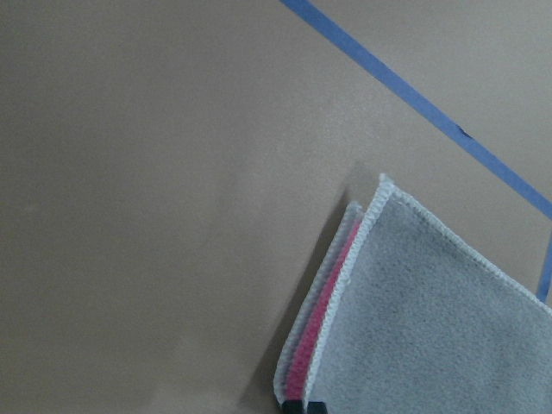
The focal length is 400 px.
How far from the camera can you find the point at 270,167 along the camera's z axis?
18.2cm

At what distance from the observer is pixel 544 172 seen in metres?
0.258

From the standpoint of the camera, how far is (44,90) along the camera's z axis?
0.148 m

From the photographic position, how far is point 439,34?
23.1 centimetres

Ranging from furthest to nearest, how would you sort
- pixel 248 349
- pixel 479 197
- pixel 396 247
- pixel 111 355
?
pixel 479 197
pixel 396 247
pixel 248 349
pixel 111 355

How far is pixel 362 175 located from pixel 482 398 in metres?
0.140

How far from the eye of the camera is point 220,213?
0.562 ft

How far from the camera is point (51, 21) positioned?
0.151 metres

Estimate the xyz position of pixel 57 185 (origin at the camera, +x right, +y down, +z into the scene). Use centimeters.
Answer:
(-8.1, -0.9, 14.8)

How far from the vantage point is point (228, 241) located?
6.77 inches

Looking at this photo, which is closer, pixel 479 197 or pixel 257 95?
pixel 257 95

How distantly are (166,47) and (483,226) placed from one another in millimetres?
195

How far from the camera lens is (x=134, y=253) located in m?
0.157

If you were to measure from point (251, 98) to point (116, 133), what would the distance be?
0.060 metres

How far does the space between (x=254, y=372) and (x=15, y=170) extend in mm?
122

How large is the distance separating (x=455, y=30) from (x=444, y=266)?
0.459 ft

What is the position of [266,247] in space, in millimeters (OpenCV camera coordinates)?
(-4, 18, 179)

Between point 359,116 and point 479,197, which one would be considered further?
point 479,197

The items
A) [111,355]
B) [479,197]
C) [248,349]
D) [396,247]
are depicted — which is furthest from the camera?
[479,197]

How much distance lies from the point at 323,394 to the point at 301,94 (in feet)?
0.456

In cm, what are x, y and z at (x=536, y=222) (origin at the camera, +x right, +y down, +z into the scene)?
(16.4, 0.9, 25.2)

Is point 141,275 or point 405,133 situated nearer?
point 141,275

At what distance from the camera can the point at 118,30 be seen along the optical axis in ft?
0.527
